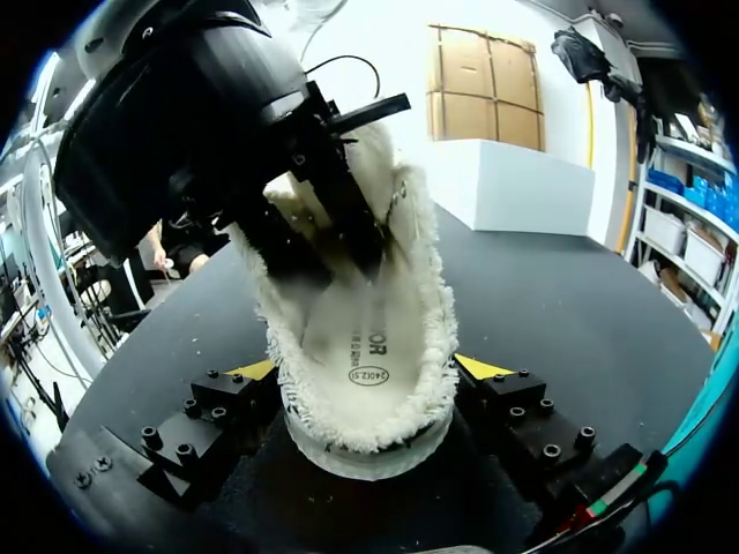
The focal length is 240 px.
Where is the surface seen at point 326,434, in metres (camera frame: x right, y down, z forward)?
(-0.014, 0.050, 0.063)

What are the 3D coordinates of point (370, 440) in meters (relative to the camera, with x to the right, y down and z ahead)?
(0.000, 0.050, 0.061)

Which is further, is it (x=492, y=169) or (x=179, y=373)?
(x=492, y=169)

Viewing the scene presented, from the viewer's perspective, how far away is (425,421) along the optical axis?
6.3 cm

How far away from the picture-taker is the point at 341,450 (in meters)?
0.062

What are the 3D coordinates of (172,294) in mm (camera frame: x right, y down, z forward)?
(-216, 22, 200)

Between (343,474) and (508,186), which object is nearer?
(343,474)

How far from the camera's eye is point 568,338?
0.134 metres

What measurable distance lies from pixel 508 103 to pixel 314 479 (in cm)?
174.0

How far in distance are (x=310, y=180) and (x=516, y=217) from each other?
36.5cm

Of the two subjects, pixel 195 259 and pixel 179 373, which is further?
pixel 195 259

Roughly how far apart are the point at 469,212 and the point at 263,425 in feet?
1.246

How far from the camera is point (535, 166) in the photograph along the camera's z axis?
0.300 metres

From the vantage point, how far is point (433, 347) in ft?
0.264

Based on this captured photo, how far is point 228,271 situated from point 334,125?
226mm

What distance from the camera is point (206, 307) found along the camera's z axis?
182mm

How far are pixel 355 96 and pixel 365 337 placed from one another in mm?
1571

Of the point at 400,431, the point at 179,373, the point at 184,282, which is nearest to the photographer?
the point at 400,431

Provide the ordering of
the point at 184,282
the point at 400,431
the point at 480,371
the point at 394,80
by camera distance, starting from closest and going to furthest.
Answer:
the point at 400,431, the point at 480,371, the point at 184,282, the point at 394,80

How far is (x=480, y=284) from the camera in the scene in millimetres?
210

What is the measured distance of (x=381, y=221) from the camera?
4.89 inches

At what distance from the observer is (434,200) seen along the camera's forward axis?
1.785 feet

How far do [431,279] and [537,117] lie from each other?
177.5 centimetres
